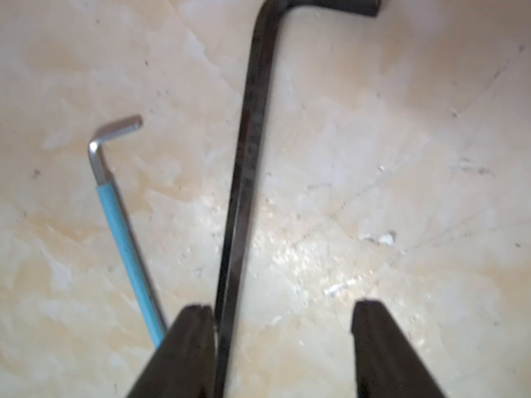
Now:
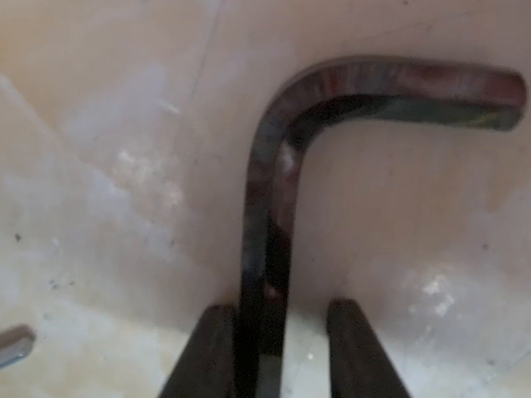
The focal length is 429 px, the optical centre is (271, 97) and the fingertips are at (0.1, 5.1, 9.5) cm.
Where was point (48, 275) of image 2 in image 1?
[157, 87]
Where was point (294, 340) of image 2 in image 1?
[275, 140]
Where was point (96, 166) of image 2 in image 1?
[190, 29]
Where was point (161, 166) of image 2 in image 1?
[220, 33]
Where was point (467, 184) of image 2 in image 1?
[370, 57]
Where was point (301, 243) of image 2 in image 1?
[281, 80]
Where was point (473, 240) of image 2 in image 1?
[372, 90]
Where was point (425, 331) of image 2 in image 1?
[346, 144]
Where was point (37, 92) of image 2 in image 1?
out of view
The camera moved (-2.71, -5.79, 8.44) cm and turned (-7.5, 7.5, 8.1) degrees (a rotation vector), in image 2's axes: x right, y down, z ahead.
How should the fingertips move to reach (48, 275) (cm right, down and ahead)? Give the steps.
In image 1: (157, 87)
Lens distortion: small
Without the rotation = (157, 87) rotated by (7.5, -7.5, -8.1) degrees = (89, 50)
Parallax in y = 50 − 275 = -225 px
Pixels from centre = 50 − 97 = -47 px
Depth = (focal length × move down − pixels from centre × move ahead) / parallax = (429 × (-5.79) − (-47) × 8.44) / (-225) = (-2483.91 − (-396.68)) / (-225) = -2087.23 / (-225) = 9.3 cm
Right of the camera ≈ -4.8 cm
Down from the camera ≈ 3.6 cm
Offset = (right, down, depth) − fingertips = (-4.8, 3.6, 9.3) − (0.1, 5.1, 9.5) = (-4.9, -1.5, -0.2) cm
Would the fingertips close on that exact spot? maybe
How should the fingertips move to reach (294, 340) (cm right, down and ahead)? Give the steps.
In image 1: (275, 140)
Lens distortion: small
Without the rotation = (275, 140) rotated by (7.5, -7.5, -8.1) degrees = (221, 87)
Parallax in y = 87 − 340 = -253 px
Pixels from centre = 87 − 97 = -10 px
Depth = (focal length × move down − pixels from centre × move ahead) / parallax = (429 × (-5.79) − (-10) × 8.44) / (-253) = (-2483.91 − (-84.4)) / (-253) = -2399.51 / (-253) = 9.5 cm
Right of the camera ≈ 0.5 cm
Down from the camera ≈ 5.0 cm
Offset = (right, down, depth) − fingertips = (0.5, 5.0, 9.5) − (0.1, 5.1, 9.5) = (0.4, -0.1, 0.0) cm
Would the fingertips close on that exact spot? yes
